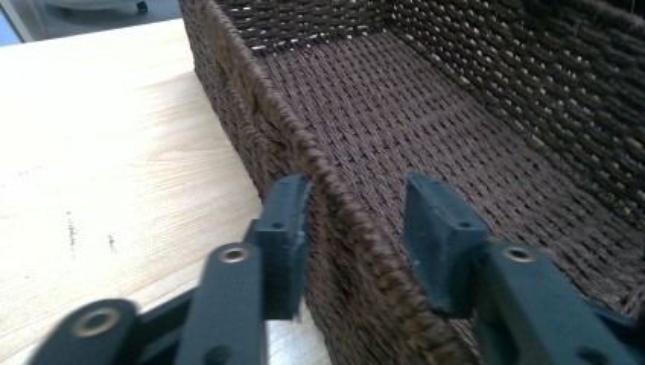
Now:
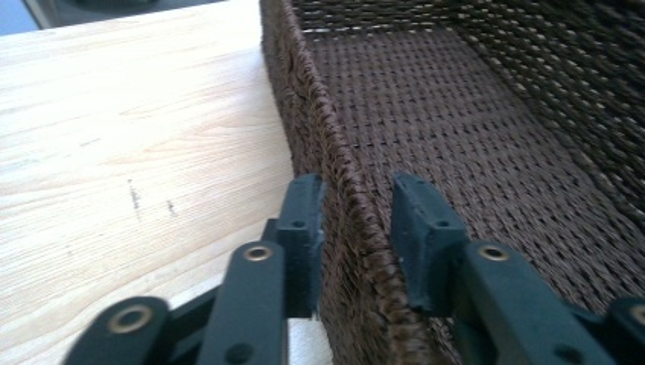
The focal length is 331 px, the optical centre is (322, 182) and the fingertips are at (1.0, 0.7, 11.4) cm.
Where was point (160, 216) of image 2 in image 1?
[97, 254]
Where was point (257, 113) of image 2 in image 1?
[216, 135]
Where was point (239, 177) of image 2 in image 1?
[191, 206]
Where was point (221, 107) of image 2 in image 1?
[177, 129]
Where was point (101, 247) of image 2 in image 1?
[24, 291]
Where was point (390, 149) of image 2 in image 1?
[359, 166]
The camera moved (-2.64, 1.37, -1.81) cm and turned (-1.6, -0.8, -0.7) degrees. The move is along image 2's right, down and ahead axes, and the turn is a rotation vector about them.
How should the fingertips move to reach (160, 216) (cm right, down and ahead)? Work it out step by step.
Same point in image 1: (97, 254)
Lens distortion: small
With the camera's turn undone = (97, 254) rotated by (1.6, 0.8, 0.7) degrees = (104, 241)
Parallax in x = 104 - 160 = -56 px
Pixels from centre = 104 - 322 = -218 px
Depth = (focal length * move right - pixels from centre * move ahead) / parallax = (331 * (-2.64) - (-218) * (-1.81)) / (-56) = (-873.84 - 394.58) / (-56) = -1268.42 / (-56) = 22.7 cm
Right of the camera = (x - centre x) * depth / focal length = (160 - 322) * 22.7 / 331 = -11.1 cm
Down from the camera = (y - centre y) * depth / focal length = (216 - 182) * 22.7 / 331 = 2.3 cm
From the fingertips = (right, down, depth) - fingertips = (-11.1, 2.3, 22.7) - (1.0, 0.7, 11.4) = (-12.1, 1.6, 11.3) cm
Between the fingers? no
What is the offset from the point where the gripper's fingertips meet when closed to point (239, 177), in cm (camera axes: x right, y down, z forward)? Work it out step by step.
Same point in image 1: (191, 206)
Lens distortion: small
With the camera's turn undone = (191, 206) rotated by (1.6, 0.8, 0.7) degrees = (196, 195)
Parallax in x = 196 - 239 = -43 px
Pixels from centre = 196 - 322 = -126 px
Depth = (focal length * move right - pixels from centre * move ahead) / parallax = (331 * (-2.64) - (-126) * (-1.81)) / (-43) = (-873.84 - 228.06) / (-43) = -1101.9 / (-43) = 25.6 cm
Right of the camera = (x - centre x) * depth / focal length = (239 - 322) * 25.6 / 331 = -6.4 cm
Down from the camera = (y - centre y) * depth / focal length = (177 - 182) * 25.6 / 331 = -0.4 cm
From the fingertips = (right, down, depth) - fingertips = (-6.4, -0.4, 25.6) - (1.0, 0.7, 11.4) = (-7.4, -1.1, 14.2) cm
Between the fingers? no
